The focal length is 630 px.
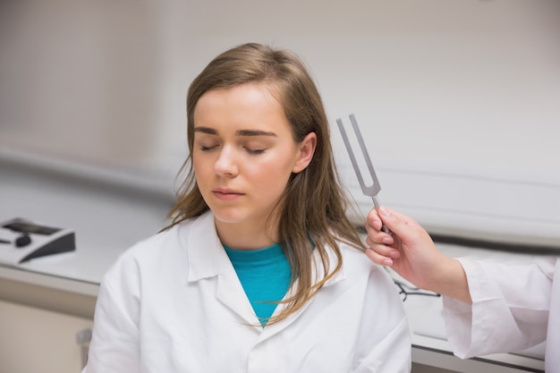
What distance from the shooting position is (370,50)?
162 centimetres

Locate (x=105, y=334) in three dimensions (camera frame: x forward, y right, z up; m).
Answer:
(1.09, -0.31, -0.26)

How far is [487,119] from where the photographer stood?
1.52 metres

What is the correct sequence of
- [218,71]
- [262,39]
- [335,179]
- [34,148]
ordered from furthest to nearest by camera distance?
[34,148] → [262,39] → [335,179] → [218,71]

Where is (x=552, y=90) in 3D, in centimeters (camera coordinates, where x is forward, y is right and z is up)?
(144, 63, 22)

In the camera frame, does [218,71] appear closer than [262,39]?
Yes

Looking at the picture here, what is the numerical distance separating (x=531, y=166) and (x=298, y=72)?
2.35 feet

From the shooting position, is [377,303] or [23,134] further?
[23,134]

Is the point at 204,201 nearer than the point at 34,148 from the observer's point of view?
Yes

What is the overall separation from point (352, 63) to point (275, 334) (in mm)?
861

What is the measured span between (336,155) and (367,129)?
0.11m

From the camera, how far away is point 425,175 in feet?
5.26

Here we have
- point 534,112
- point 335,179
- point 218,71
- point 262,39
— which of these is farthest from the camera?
point 262,39

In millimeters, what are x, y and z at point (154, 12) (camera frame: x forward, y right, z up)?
(1880, -378, 522)

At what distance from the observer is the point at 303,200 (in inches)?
44.8

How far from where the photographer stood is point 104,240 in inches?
72.9

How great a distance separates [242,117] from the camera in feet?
3.22

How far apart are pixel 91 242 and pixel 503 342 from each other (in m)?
1.18

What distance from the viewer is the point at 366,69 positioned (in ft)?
5.38

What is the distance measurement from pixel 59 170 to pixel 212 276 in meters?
1.16

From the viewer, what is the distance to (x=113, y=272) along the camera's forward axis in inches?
44.3

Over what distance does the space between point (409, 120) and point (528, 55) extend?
317mm

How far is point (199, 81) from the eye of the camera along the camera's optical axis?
1042mm
